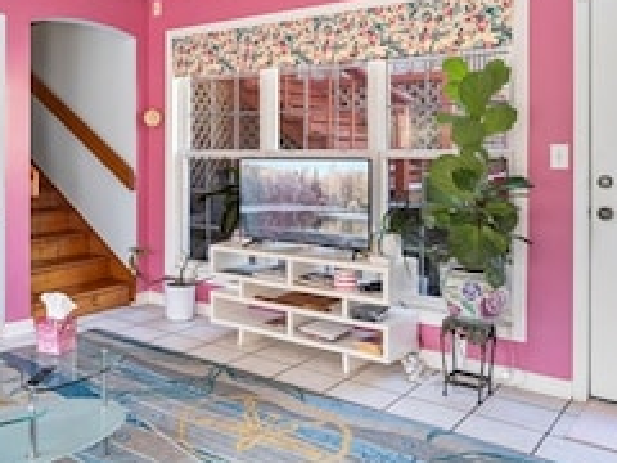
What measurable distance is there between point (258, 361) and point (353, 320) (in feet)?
1.99

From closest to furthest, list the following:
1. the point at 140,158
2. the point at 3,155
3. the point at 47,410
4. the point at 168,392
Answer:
the point at 47,410
the point at 168,392
the point at 3,155
the point at 140,158

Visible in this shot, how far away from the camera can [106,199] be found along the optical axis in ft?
17.6

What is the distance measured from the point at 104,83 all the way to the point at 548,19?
3.32 meters

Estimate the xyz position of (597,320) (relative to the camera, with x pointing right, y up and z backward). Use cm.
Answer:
(133, -39, -373)

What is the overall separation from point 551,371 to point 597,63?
1.57m

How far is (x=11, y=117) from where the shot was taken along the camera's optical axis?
13.2 ft

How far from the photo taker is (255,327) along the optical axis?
4.18 m

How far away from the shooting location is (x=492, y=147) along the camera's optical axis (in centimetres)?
391

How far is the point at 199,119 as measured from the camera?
4.99 metres

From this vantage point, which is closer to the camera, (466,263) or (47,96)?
(466,263)

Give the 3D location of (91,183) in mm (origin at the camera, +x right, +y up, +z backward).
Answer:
(-1912, 410, -5470)

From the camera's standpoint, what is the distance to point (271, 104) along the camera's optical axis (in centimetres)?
460

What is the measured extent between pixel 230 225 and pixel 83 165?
5.08ft

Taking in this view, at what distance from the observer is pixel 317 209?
4.12 metres

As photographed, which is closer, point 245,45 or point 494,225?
point 494,225

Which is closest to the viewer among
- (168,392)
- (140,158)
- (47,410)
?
(47,410)

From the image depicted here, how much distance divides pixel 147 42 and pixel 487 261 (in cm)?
304

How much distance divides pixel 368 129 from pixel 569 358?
1.61 m

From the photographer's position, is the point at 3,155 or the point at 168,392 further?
the point at 3,155

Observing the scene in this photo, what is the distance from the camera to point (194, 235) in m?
5.11

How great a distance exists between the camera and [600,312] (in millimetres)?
3717

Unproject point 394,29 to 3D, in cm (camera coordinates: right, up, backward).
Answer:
(47, 121, -397)
